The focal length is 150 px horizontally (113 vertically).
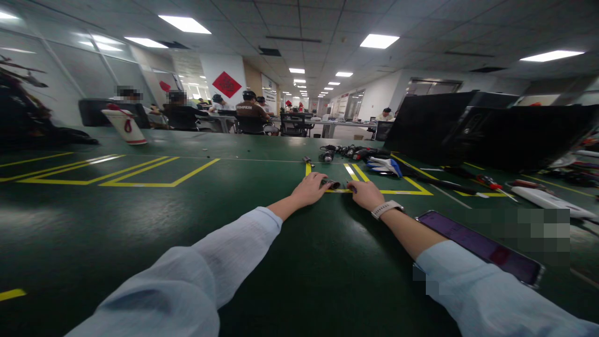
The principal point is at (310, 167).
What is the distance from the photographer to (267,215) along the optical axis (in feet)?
0.860

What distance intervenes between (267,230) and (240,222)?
4.7 cm

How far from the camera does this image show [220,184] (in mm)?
1270

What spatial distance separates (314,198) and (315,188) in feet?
0.098

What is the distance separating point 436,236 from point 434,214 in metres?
0.143

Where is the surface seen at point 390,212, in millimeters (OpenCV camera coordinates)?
(164, 121, 297)

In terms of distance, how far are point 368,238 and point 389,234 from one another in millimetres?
46

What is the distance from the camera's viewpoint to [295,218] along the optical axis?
1.073 ft

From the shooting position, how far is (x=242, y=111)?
245.9 centimetres

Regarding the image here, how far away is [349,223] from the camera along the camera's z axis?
1.020ft

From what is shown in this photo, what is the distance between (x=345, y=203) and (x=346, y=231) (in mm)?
97

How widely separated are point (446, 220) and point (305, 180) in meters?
0.349

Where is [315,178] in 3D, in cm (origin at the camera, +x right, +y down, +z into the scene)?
(1.5, 3.7, 38.4)

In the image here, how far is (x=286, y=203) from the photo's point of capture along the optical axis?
12.10 inches

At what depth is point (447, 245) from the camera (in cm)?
21.5

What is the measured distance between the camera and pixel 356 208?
1.171 ft

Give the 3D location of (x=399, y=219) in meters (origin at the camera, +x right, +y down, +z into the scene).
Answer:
(0.173, 0.132, 0.280)

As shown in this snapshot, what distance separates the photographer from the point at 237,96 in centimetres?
546.4
